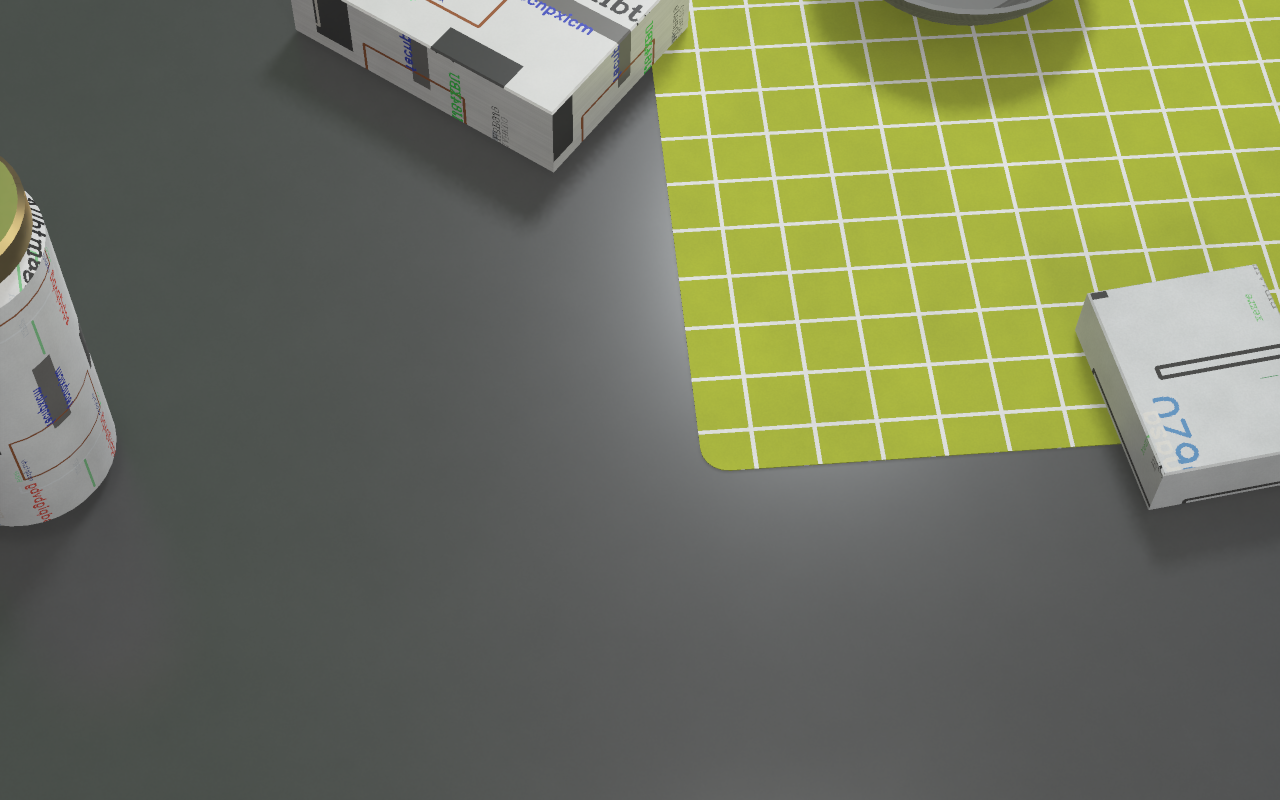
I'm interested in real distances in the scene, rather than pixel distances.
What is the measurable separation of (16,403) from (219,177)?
18.9cm

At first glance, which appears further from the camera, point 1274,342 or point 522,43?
point 522,43

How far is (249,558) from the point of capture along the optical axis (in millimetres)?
787

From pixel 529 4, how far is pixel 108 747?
35.2 cm

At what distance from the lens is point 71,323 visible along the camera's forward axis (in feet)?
2.416

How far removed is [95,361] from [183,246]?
63mm

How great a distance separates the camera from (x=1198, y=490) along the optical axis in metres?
0.800

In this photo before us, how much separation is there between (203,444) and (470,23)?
0.211 meters

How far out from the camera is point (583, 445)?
0.817m

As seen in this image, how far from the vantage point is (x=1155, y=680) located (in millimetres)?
767

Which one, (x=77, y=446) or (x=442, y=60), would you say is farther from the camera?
(x=442, y=60)

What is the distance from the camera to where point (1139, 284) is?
83.2 centimetres

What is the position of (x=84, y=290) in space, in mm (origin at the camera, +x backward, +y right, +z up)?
(-853, -223, 44)

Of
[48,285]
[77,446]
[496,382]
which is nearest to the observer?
[48,285]

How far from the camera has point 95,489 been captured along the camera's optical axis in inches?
31.29

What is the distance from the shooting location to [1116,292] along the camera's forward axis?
829 millimetres

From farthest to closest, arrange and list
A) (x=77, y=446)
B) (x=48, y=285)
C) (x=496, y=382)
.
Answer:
1. (x=496, y=382)
2. (x=77, y=446)
3. (x=48, y=285)

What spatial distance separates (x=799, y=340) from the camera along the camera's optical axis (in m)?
0.846

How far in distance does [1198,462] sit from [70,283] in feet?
1.465

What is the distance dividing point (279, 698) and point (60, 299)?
0.160 metres

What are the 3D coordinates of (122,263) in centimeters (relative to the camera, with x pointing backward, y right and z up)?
(-86.1, -20.9, 5.5)

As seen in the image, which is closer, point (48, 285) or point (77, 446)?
point (48, 285)

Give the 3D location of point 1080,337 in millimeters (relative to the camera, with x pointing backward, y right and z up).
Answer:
(-845, 175, 25)
